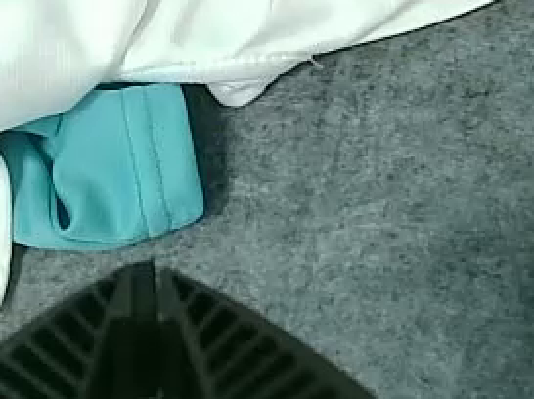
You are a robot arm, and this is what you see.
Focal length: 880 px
How wide does the hand have to open to take the teal shirt, in cm? Answer: 5.8
